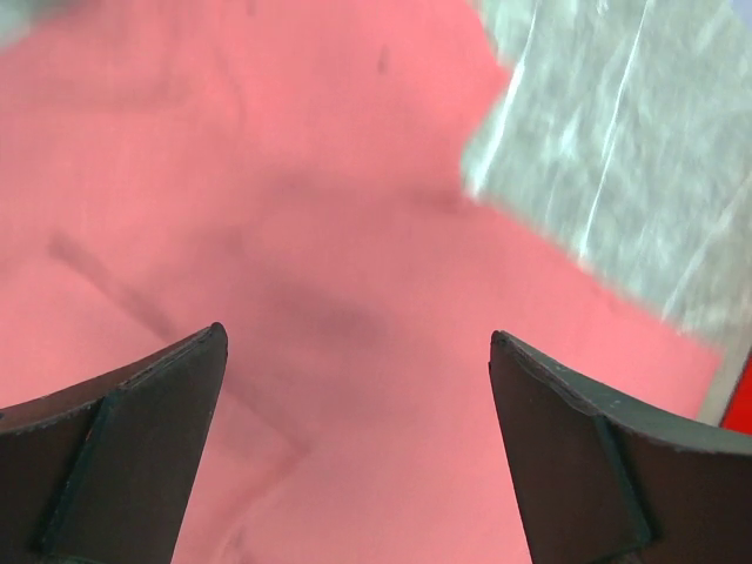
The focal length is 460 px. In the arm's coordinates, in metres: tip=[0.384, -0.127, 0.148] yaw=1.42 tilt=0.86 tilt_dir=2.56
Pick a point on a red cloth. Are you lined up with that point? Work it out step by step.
Red cloth: at (239, 163)
Going straight down, the gripper lands at: (266, 289)
Offset right in the picture: about -0.014 m
Offset up in the picture: about 0.071 m
Picture right, in the arm's axes = (cos(yaw), sin(yaw)) = (cos(1.42), sin(1.42)) = (0.150, 0.989)
Picture up, in the arm's axes = (-sin(yaw), cos(yaw)) = (-0.989, 0.150)
Move = offset right * picture right + offset up * picture up = -0.014 * (0.150, 0.989) + 0.071 * (-0.989, 0.150) = (-0.072, -0.003) m
Goal = tip + move = (0.384, -0.127) + (-0.072, -0.003) = (0.312, -0.130) m
Length of the move = sqrt((-0.072)^2 + (-0.003)^2) = 0.072 m
Lined up (within 0.02 m)? 0.072 >= 0.02, so no
